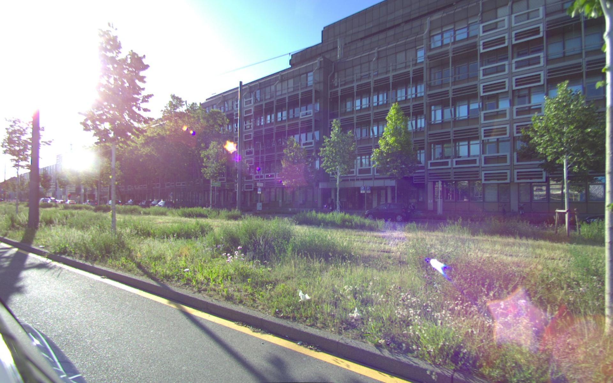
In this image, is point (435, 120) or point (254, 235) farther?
point (435, 120)

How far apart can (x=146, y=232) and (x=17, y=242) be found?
377cm

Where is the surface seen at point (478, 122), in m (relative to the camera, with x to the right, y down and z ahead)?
(17.25, -6.42, 31.01)

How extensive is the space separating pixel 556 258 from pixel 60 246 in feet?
41.0

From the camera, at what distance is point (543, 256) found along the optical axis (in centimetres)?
715

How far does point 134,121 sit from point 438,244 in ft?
31.1

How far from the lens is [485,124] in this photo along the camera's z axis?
29.7 metres

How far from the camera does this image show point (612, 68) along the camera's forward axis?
2.94 meters

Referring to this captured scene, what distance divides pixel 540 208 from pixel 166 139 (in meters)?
44.3

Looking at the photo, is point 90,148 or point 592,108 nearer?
point 592,108

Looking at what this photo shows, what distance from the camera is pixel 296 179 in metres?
38.9

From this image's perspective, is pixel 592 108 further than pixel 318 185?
No

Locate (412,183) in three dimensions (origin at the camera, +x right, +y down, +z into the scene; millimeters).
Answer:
(12787, -814, 36814)

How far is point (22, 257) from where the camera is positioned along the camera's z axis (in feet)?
26.3

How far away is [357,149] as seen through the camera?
1860cm

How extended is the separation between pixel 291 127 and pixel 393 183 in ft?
60.2

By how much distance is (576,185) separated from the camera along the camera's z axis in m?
26.3

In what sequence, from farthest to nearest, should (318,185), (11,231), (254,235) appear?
(318,185) > (11,231) > (254,235)

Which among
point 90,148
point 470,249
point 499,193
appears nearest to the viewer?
point 470,249

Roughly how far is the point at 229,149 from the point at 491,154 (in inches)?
1724

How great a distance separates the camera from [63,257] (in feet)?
24.3

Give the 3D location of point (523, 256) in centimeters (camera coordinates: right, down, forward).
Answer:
(501, 144, 720)

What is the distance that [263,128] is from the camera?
4955cm
